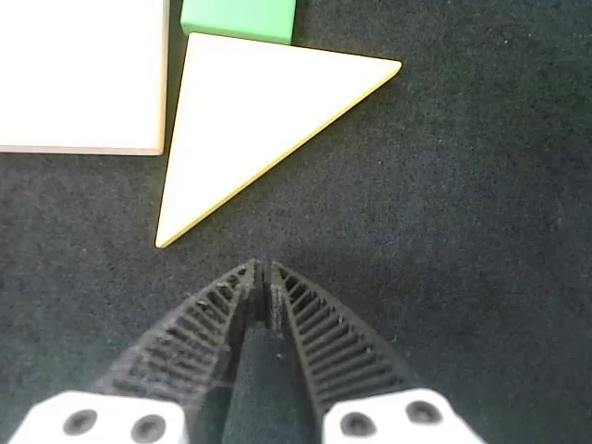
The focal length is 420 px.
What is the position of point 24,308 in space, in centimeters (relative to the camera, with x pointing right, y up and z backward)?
(-8.2, -2.9, -13.0)

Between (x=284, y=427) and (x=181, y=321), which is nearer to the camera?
(x=181, y=321)

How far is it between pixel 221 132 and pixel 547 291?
4.76 inches

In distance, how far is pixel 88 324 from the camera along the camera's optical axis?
0.430 feet

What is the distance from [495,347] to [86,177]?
145mm

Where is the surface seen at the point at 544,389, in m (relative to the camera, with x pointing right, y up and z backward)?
(0.085, -0.058, -0.140)

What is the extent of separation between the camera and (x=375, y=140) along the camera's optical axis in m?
0.143

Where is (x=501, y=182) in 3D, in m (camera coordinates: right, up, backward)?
(0.072, 0.011, -0.144)

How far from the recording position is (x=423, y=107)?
0.145 m

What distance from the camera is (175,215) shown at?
13.0cm

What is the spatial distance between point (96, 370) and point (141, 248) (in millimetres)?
40

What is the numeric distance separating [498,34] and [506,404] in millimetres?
127

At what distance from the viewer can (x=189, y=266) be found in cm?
13.5

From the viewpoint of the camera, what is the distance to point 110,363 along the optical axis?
0.131 meters

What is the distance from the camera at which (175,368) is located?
0.273 ft

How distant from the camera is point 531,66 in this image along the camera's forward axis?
14.9 centimetres

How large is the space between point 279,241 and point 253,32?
6.8 cm

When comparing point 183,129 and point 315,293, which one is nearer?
point 315,293

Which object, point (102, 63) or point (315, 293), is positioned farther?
point (102, 63)

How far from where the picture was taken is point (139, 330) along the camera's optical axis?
13.2 cm
